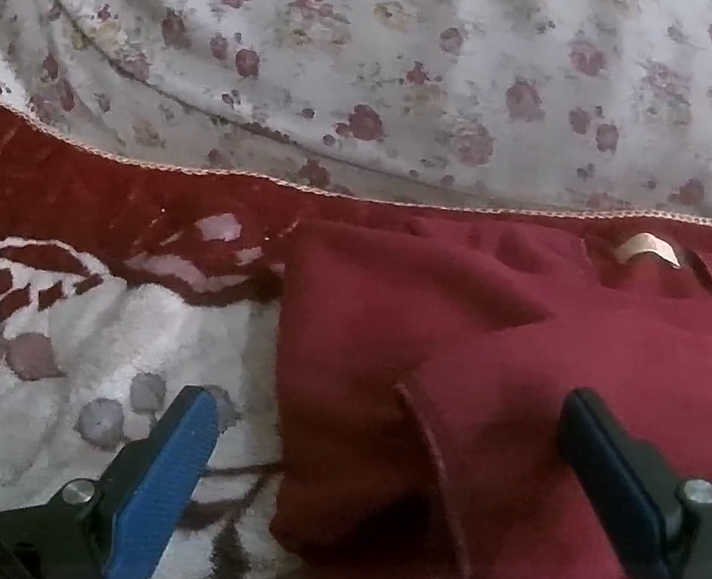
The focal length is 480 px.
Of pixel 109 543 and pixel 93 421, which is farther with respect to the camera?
pixel 93 421

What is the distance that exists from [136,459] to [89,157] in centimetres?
33.2

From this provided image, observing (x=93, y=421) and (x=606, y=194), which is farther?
(x=606, y=194)

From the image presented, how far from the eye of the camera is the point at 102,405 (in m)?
0.18

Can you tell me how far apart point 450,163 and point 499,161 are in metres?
0.04

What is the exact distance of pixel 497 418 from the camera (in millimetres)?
119

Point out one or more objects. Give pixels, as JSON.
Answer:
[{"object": "red garment", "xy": [589, 361]}]

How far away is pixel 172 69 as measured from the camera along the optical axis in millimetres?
311

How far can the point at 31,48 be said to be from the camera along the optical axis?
31.5 centimetres

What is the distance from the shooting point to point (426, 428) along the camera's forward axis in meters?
0.12

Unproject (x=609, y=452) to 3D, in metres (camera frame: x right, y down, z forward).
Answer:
(0.052, 0.035, 0.084)

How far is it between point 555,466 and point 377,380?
2.70 inches

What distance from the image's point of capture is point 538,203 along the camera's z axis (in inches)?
12.82

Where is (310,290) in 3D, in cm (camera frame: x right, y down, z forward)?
(-1.9, 0.1, 19.6)

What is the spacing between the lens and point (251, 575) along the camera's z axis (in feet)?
0.46

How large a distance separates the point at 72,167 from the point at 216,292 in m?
0.20

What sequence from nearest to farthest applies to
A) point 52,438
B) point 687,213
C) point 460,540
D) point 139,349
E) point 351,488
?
1. point 460,540
2. point 351,488
3. point 52,438
4. point 139,349
5. point 687,213

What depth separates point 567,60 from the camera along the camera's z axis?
0.913 feet
